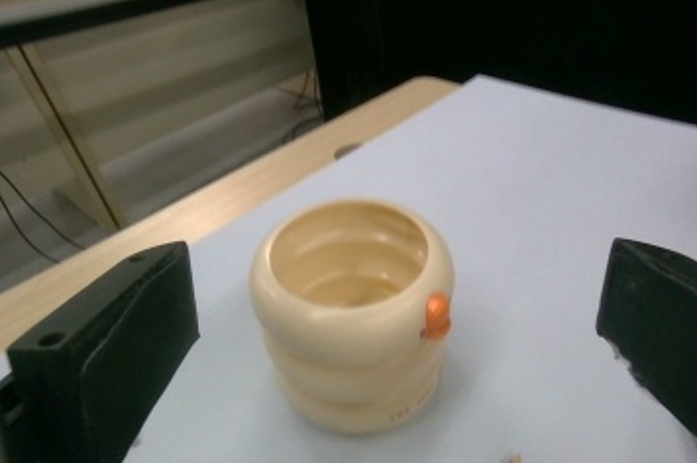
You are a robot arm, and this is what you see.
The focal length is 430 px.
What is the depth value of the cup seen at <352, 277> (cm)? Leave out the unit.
26.7
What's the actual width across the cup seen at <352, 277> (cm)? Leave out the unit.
8.6
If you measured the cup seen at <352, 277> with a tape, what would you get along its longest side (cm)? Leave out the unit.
12.5
